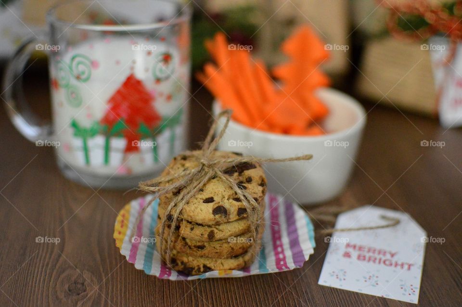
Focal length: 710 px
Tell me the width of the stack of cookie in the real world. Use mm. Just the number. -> 53
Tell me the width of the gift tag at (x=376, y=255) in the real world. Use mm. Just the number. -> 51
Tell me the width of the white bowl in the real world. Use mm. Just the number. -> 82
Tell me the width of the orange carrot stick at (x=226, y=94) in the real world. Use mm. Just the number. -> 10
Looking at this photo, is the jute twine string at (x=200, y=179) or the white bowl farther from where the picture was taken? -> white bowl
